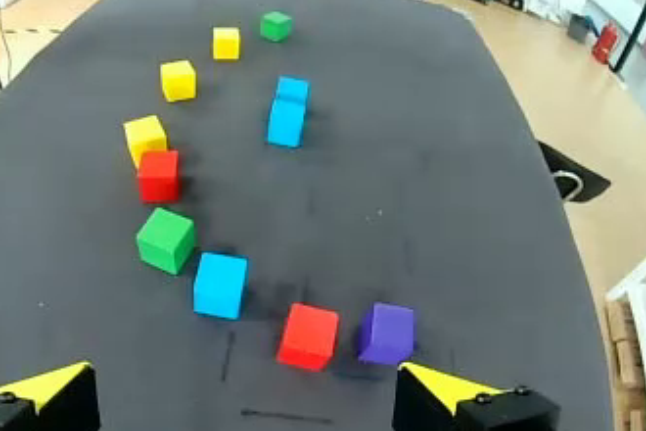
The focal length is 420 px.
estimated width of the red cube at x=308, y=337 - 31 mm
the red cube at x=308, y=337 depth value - 237 mm
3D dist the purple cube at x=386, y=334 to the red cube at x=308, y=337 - 50 mm
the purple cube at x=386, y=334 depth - 243 mm
